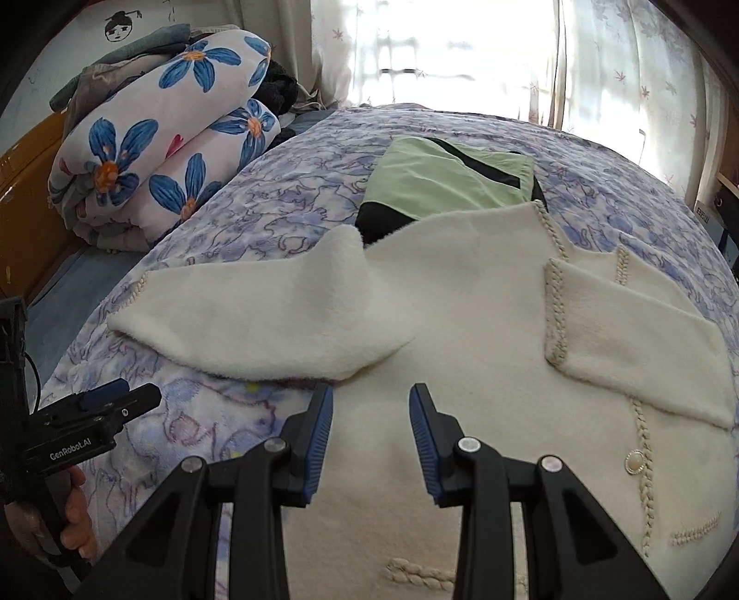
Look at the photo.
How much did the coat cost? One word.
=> Unknown
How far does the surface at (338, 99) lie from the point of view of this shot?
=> roughly 100.8 cm
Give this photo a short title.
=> Folding a cream coat
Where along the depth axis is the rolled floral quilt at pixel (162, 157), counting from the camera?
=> roughly 37.5 cm
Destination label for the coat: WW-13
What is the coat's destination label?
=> The coat's destination label is WW-13.
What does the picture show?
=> A cream fuzzy coat with braided trim lies partly folded on a patterned bed, with black gripper jaws in front and bedding and a curtained window behind.
